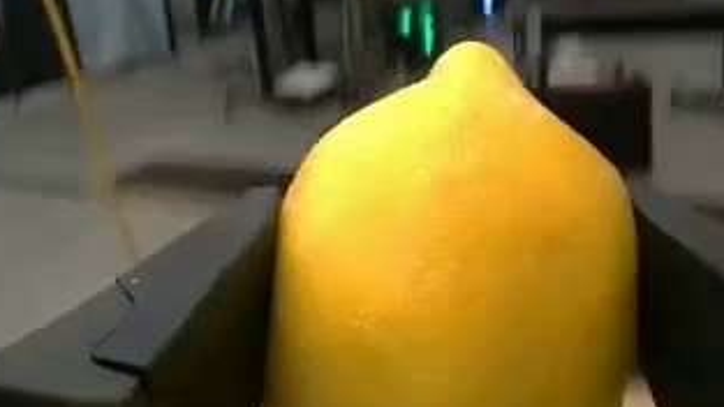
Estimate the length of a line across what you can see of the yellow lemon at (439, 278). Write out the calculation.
Physical size ≈ 4.2 cm
Endpoints: (276, 278), (634, 278)
Size in the image = 634 - 276 = 358 px
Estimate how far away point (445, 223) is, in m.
0.080
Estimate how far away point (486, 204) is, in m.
0.081
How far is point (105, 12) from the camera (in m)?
4.765
